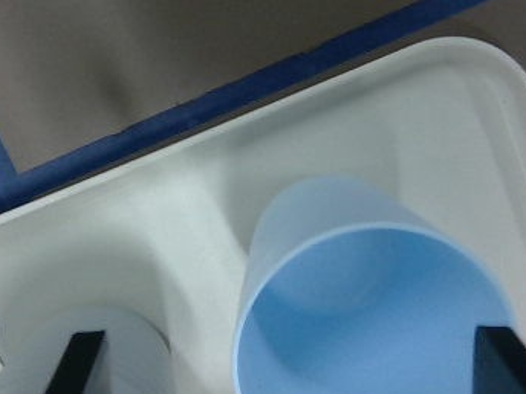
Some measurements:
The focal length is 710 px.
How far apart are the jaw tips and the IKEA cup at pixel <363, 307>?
4.4 in
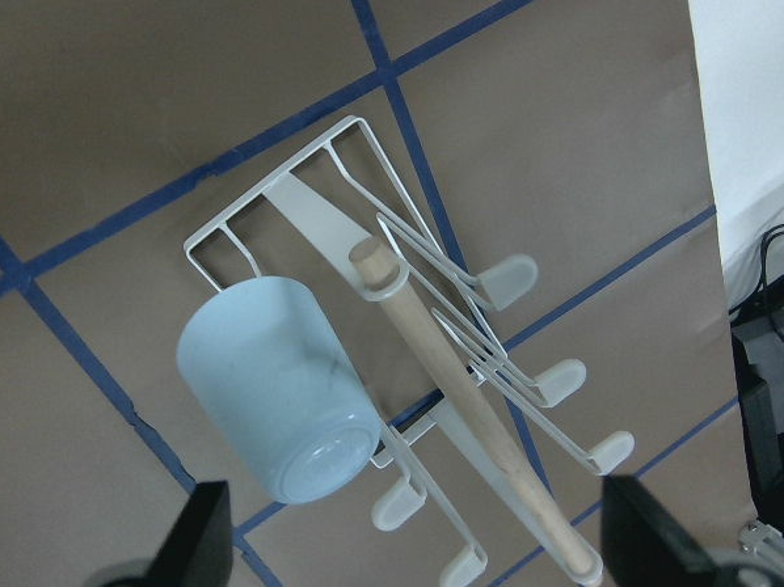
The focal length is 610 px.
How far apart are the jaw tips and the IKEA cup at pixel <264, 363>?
3.6 in
